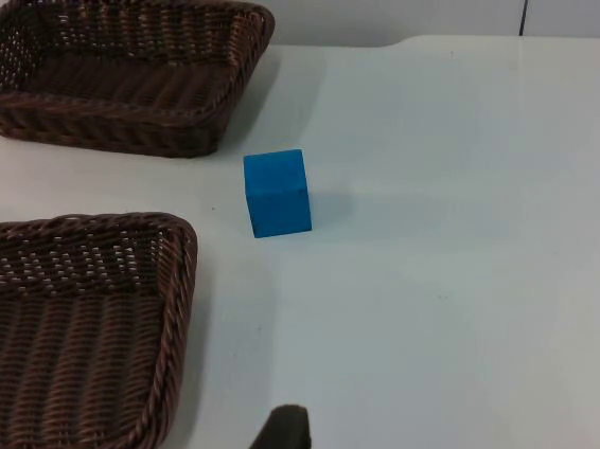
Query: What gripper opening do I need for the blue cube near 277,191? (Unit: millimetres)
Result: Maybe 48 mm.
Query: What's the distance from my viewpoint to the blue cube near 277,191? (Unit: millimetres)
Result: About 501 mm.
